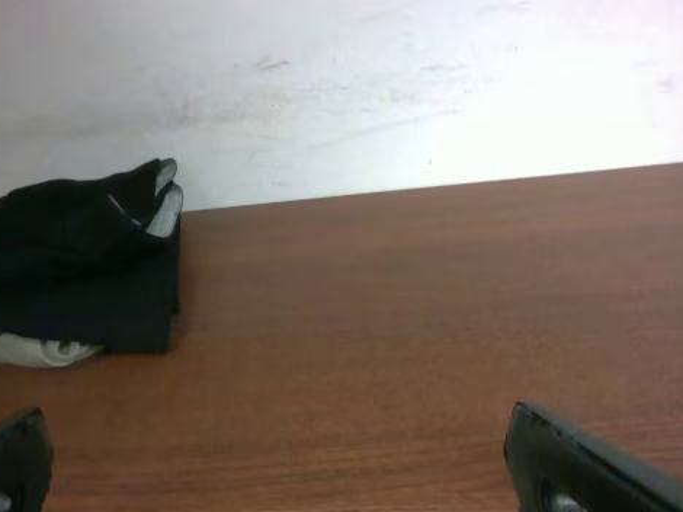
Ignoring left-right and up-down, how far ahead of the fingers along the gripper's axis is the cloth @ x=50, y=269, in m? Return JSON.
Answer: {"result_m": 0.285}
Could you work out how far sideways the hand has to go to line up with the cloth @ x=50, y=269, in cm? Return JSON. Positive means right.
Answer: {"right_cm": -19.8}
